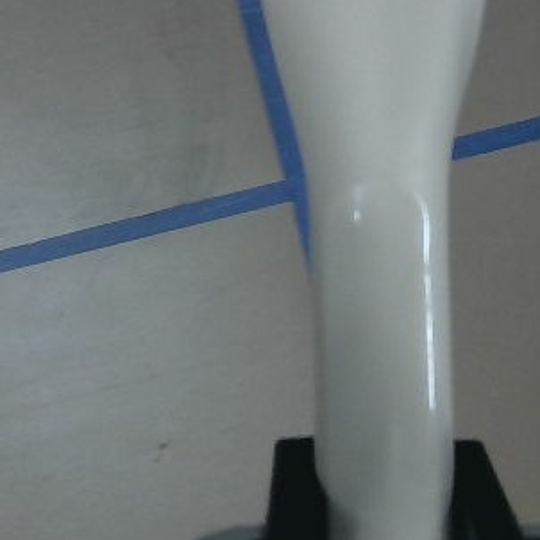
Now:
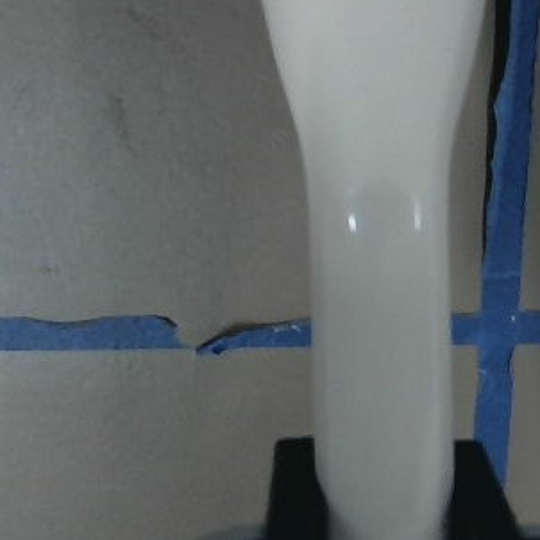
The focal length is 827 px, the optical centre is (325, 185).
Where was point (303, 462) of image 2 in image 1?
on the gripper
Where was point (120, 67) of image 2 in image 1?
hidden
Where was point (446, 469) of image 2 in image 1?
on the gripper
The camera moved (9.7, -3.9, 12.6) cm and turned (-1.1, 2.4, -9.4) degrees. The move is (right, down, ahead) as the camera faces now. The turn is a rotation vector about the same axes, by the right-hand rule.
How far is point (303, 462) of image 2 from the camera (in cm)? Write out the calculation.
Same point in image 1: it moves with the camera, so can't triangulate
Depth ≈ 14.6 cm
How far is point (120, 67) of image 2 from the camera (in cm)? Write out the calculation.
Same point in image 1: hidden, so can't triangulate
Depth ≈ 19.1 cm
